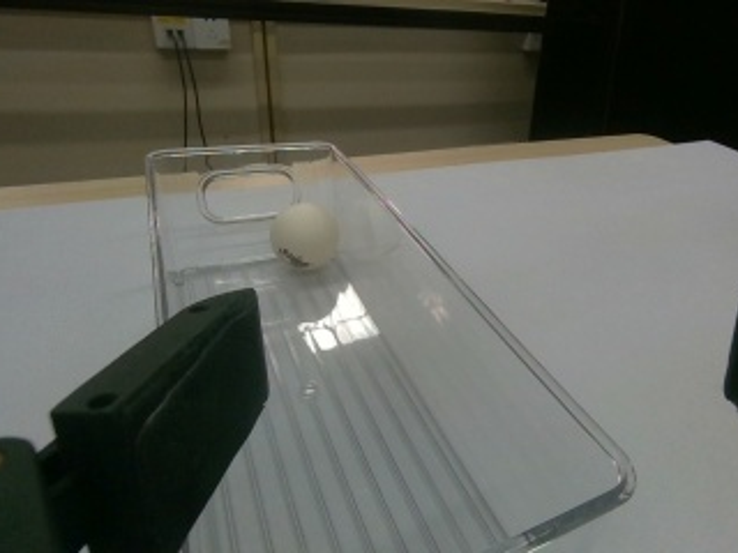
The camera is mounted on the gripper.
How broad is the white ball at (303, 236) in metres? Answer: 0.041 m.
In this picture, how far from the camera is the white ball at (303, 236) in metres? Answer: 0.304 m.
